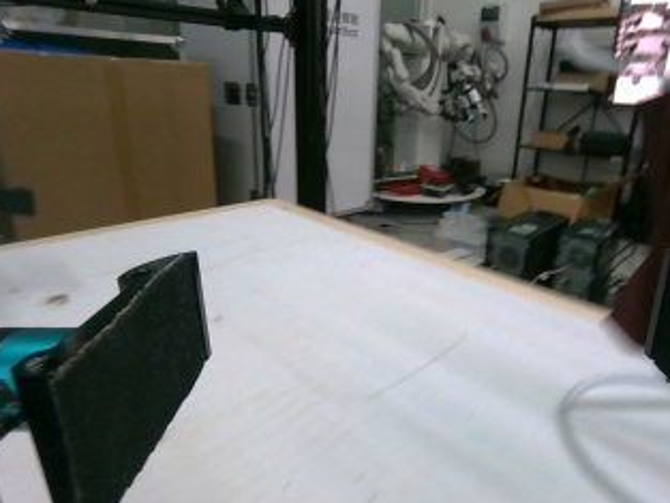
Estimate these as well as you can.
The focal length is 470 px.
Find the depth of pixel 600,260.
Roughly 164.4 centimetres.

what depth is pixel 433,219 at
Close to 302.5 centimetres.

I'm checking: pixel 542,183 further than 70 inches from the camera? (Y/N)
Y

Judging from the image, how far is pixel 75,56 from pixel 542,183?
Roughly 244.2 centimetres.

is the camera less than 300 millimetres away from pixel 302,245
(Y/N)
N

